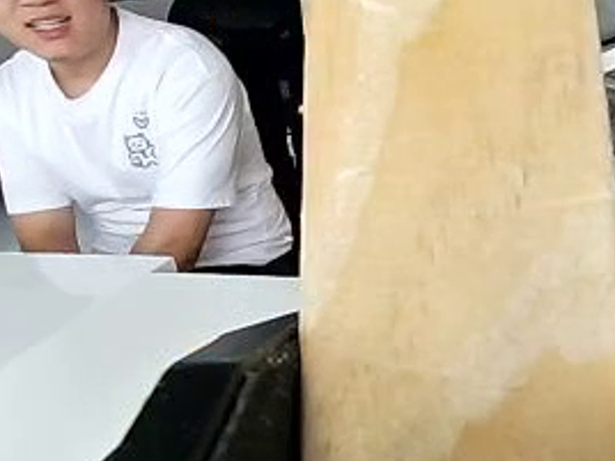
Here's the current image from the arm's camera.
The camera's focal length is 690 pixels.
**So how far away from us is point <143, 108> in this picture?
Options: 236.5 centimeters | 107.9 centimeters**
107.9 centimeters

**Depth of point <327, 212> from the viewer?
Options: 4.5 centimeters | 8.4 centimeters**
8.4 centimeters

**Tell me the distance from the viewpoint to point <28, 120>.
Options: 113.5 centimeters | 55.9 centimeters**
113.5 centimeters

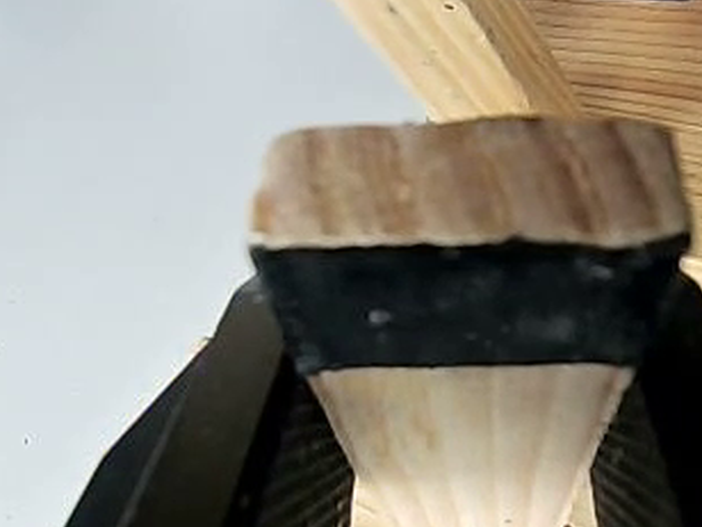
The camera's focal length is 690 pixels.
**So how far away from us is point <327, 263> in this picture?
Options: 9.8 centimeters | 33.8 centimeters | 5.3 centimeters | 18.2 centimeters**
5.3 centimeters

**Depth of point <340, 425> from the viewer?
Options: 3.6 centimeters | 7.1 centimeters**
7.1 centimeters

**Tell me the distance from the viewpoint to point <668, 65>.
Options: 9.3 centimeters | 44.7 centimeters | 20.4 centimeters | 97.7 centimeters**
20.4 centimeters

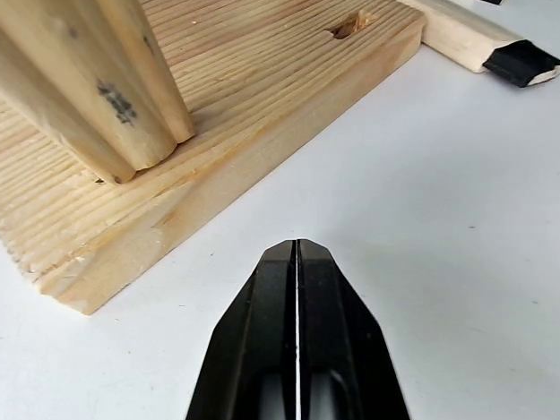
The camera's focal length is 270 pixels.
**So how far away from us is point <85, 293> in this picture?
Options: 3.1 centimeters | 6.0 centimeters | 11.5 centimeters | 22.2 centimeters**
11.5 centimeters

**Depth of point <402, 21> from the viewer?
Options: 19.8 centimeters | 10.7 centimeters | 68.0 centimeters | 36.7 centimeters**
19.8 centimeters

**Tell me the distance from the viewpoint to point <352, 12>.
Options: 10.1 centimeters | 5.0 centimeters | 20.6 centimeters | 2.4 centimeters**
20.6 centimeters

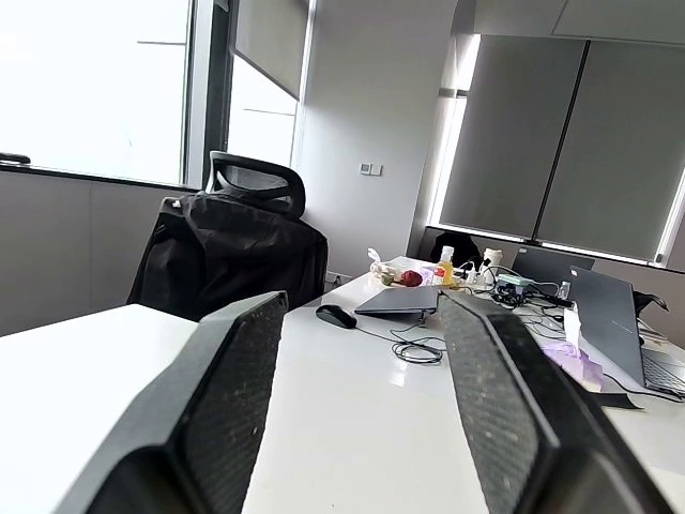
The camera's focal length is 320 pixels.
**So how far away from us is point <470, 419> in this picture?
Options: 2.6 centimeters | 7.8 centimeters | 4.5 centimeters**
7.8 centimeters

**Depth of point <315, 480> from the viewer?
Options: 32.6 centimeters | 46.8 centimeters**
32.6 centimeters

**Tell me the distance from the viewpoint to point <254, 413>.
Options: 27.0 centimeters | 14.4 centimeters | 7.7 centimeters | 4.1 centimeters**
7.7 centimeters

